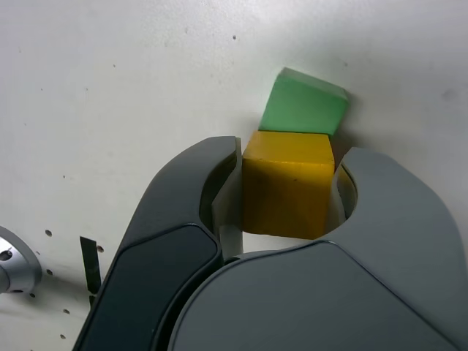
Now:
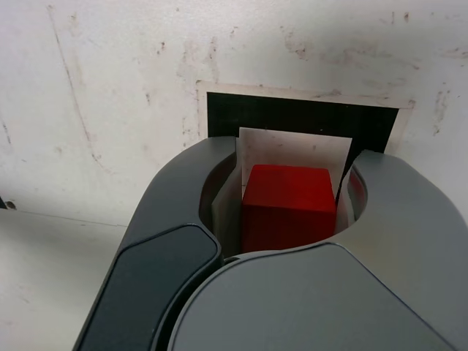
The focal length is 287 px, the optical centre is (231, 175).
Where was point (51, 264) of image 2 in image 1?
out of view
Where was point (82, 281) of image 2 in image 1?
out of view
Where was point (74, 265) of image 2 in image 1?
out of view
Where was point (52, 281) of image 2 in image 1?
out of view
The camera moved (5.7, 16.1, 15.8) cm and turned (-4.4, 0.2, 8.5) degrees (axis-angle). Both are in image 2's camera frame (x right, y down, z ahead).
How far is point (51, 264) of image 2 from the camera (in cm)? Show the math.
In image 1: out of view, so can't triangulate
Estimated depth ≈ 26.3 cm
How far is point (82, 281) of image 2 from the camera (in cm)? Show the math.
In image 1: out of view, so can't triangulate
Estimated depth ≈ 26.9 cm
